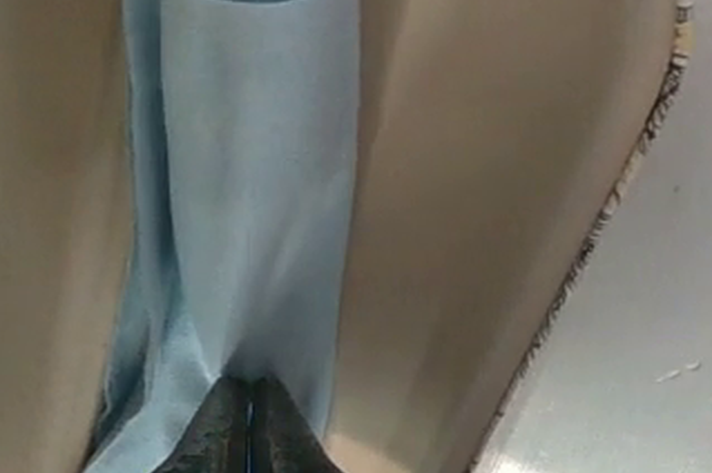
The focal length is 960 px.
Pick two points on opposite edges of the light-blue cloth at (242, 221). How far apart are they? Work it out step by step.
Real span ≈ 2.8 cm
Edge pixels: (135, 206), (347, 237)
Span in pixels = √((347 − 135)² + (237 − 206)²) = 214 px
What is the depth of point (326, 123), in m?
0.119
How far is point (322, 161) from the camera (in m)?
0.122
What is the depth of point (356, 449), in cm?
15.1
